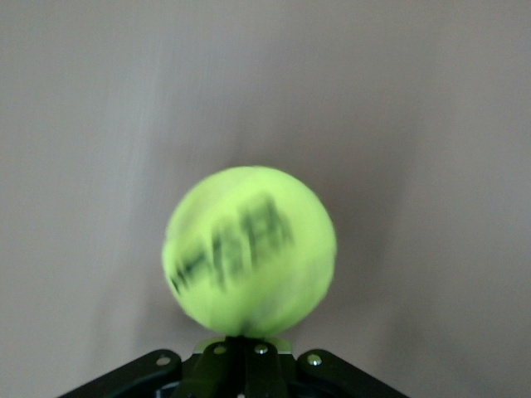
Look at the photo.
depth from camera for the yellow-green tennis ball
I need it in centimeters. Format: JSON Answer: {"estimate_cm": 11.6}
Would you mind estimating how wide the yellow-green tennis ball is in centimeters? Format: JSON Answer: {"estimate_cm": 6.9}
